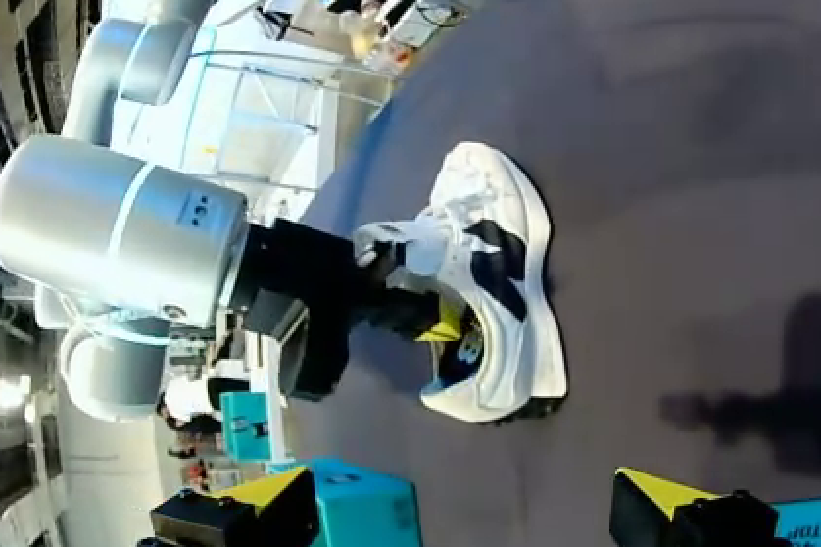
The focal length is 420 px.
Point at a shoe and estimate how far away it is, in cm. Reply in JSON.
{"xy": [475, 246], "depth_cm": 35.8}
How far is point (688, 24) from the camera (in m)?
0.256
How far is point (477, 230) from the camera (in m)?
0.367
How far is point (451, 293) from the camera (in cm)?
34.5
